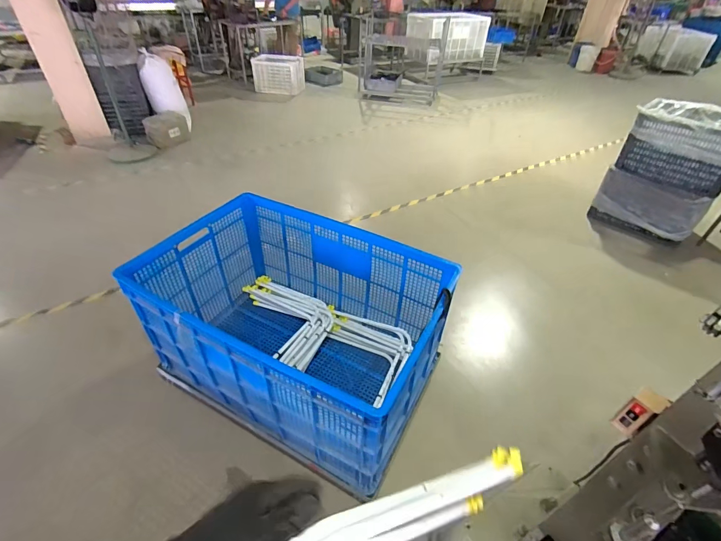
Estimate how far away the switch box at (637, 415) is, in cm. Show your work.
Opposite edges: (617, 429), (660, 394)
True size ≈ 11.1 cm
Size in the image = √((660 - 617)² + (429 - 394)²) = 55 px
Focal length ≈ 370 px
Distance from the camera = focal length × true size / size in the image = 370 × 11.1 / 55 = 74.7 cm
